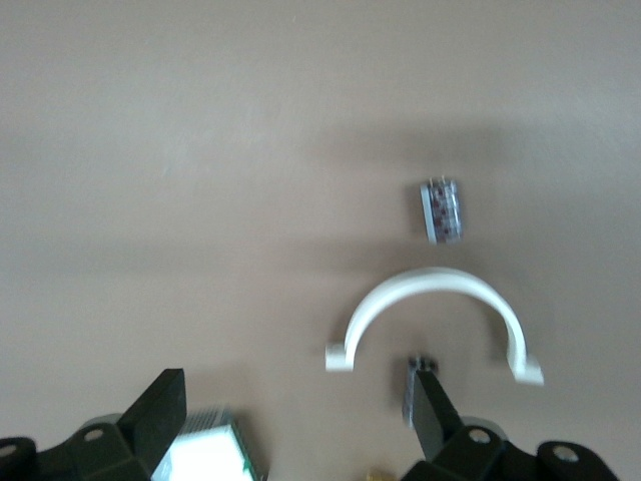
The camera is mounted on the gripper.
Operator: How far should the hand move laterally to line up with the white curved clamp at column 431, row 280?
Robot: 4.1 inches right
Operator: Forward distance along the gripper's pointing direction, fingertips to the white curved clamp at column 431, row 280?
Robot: ~6.8 inches
